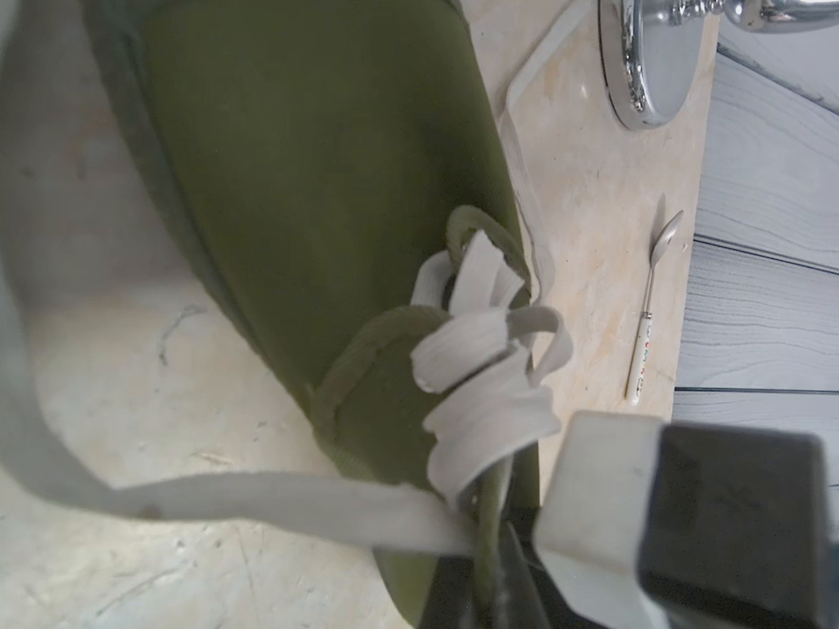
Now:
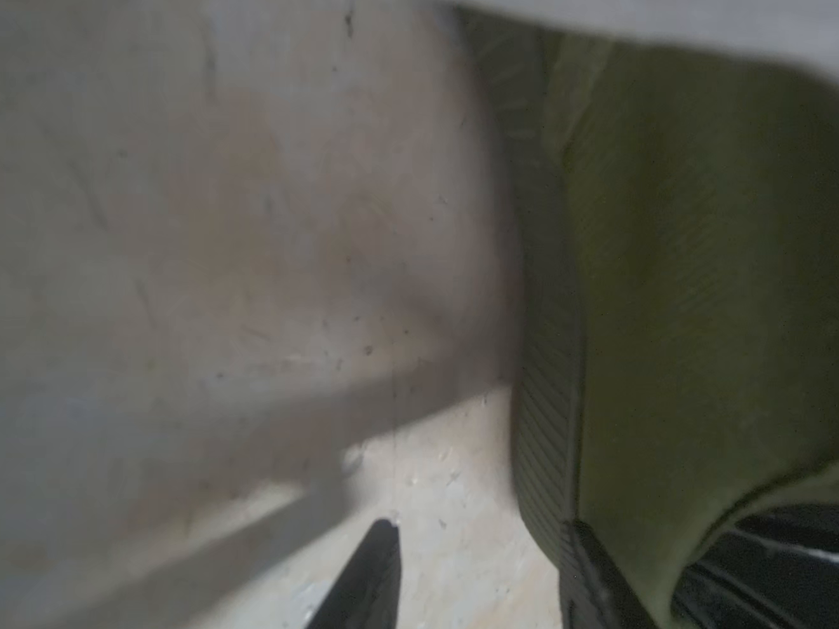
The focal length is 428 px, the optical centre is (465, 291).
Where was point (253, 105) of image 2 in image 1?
[97, 443]
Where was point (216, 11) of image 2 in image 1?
[59, 405]
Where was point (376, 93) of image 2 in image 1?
[193, 387]
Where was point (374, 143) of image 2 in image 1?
[197, 417]
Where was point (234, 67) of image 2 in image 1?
[78, 429]
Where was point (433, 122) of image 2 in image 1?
[243, 381]
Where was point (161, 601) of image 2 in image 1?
out of view
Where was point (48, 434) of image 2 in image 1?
out of view
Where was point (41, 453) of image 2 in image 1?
out of view
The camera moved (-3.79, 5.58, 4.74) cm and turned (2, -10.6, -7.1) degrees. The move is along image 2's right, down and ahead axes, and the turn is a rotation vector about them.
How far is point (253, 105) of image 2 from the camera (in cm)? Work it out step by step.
Match in image 1: (97, 443)
Lens distortion: small, but non-square pixels can throw off triangulation
Estimated depth ≈ 6.9 cm
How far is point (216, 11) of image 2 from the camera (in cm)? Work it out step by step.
Match in image 1: (59, 405)
Lens distortion: small, but non-square pixels can throw off triangulation
Estimated depth ≈ 6.3 cm
